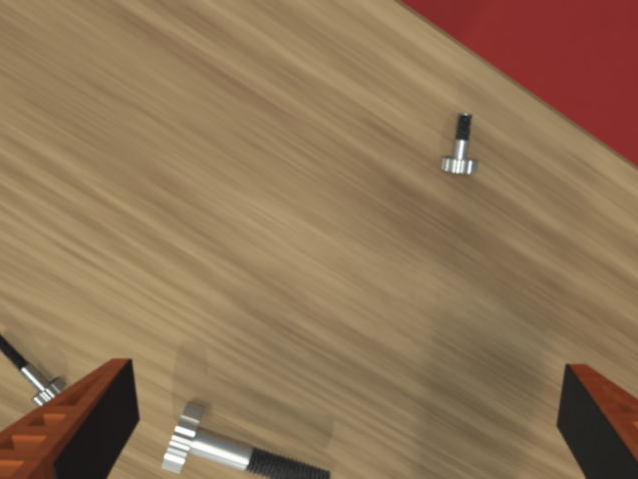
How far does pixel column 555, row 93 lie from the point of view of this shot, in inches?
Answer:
Close to 43.4 inches.
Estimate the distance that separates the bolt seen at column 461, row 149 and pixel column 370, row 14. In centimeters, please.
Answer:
Close to 8.1 centimeters.
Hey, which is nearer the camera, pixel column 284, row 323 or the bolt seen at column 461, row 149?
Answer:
That would be the bolt seen at column 461, row 149.
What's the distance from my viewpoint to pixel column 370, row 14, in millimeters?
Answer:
I'd estimate 274 millimeters.
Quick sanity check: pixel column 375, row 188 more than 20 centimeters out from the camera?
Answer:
Yes.
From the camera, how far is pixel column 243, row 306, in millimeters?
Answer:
Its depth is about 321 millimeters.
